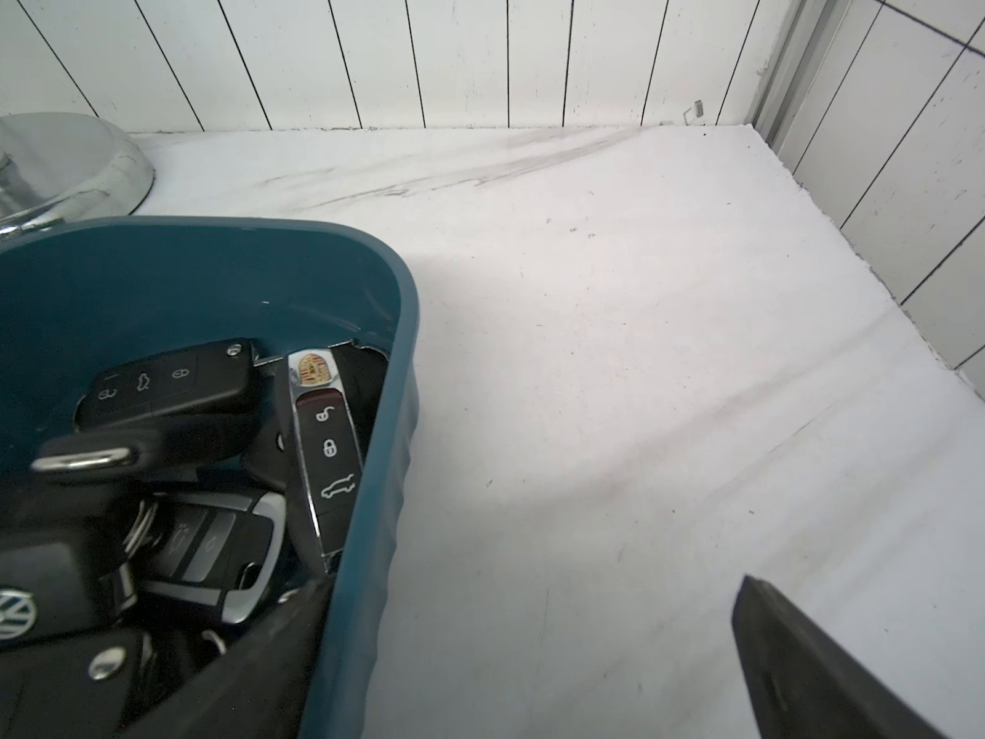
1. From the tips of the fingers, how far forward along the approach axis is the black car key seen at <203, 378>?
Estimated 92 millimeters.
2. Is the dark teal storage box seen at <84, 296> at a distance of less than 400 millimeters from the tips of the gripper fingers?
Yes.
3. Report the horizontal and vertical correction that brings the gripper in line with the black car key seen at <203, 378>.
Move 143 millimeters to the left and 6 millimeters up.
